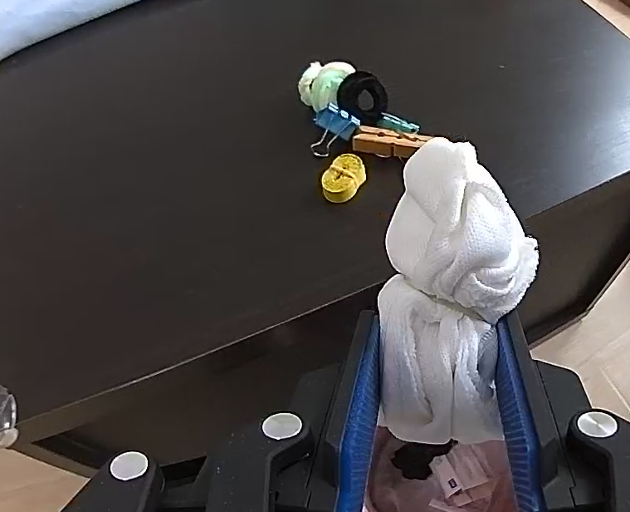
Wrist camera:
In this image, the depth of the spot at pixel (165, 420) is roughly 36.5 centimetres.
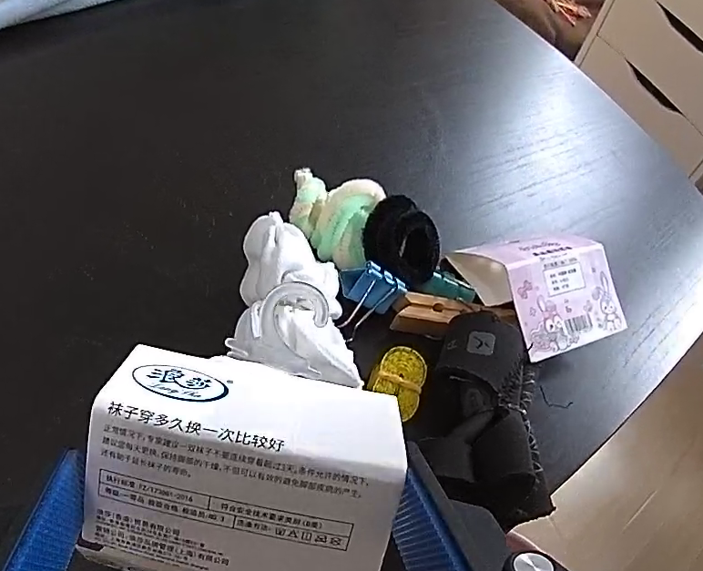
In this image, the depth of the spot at pixel (46, 299) is roughly 19.9 centimetres.
